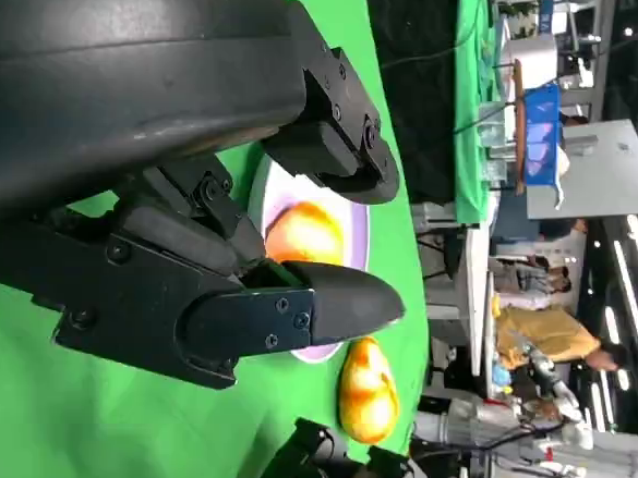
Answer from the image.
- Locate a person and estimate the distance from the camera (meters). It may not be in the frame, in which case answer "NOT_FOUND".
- (554, 339), 2.52 m
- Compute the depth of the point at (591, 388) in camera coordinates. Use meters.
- Looks like 4.78 m.
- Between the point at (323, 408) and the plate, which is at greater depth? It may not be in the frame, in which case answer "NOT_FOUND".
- The point at (323, 408) is deeper.
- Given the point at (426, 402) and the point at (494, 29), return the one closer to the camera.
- the point at (494, 29)
